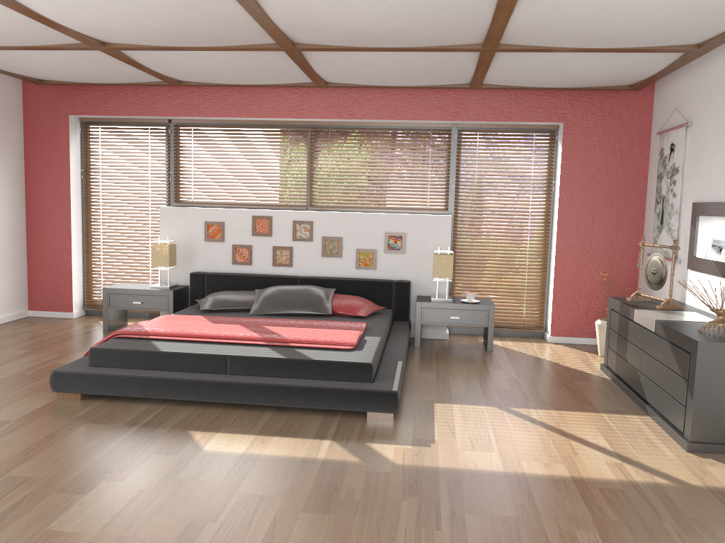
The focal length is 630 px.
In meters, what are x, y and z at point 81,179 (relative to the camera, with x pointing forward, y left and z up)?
(6.66, 2.98, 0.98)

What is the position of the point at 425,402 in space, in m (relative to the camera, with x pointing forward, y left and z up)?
(4.11, -0.41, -0.86)

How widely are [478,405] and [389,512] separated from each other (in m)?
1.60

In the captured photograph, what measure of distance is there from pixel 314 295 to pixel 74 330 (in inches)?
95.6

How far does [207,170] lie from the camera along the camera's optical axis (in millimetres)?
6489

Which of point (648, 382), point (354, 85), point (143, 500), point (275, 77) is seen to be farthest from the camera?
point (354, 85)

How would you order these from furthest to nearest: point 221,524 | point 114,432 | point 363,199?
point 363,199, point 114,432, point 221,524

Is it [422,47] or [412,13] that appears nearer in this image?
[412,13]

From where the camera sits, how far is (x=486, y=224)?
6234 mm

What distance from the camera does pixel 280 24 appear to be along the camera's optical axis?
3.84 m

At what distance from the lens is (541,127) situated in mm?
6064

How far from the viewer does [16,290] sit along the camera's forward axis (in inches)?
254

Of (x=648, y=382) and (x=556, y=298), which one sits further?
(x=556, y=298)

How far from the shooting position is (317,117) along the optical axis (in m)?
6.13

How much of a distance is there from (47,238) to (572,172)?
5335mm

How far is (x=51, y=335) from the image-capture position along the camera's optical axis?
5772 millimetres

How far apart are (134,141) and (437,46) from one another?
371cm

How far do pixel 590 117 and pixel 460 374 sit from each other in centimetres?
282

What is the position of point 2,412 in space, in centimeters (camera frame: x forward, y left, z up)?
(370, 212, -83)

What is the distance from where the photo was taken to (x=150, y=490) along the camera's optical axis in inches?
109

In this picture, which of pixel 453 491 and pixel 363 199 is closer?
pixel 453 491

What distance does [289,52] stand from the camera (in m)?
4.55

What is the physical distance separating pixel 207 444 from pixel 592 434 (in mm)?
2166
